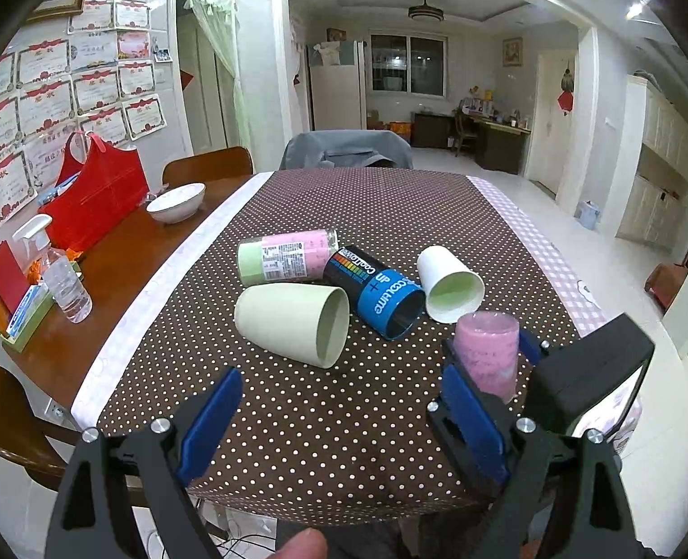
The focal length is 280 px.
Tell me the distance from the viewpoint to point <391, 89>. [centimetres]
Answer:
It's 394.3 cm away.
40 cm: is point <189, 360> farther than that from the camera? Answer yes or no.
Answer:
No
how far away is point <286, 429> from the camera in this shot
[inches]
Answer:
I'd say 8.4 in.
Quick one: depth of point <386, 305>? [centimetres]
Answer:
I'd say 26.2 cm.
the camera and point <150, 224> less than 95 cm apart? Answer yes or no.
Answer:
Yes
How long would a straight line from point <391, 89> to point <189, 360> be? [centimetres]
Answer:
Best guess: 508.8 cm.
